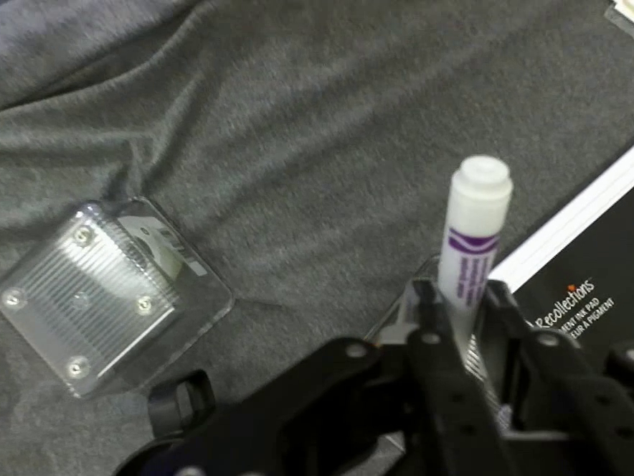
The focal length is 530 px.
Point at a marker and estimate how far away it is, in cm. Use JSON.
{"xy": [480, 180], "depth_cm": 12.8}
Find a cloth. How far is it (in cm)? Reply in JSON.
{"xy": [290, 115], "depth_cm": 36.9}
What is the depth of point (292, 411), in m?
0.098
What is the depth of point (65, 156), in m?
0.366
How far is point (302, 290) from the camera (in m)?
0.370
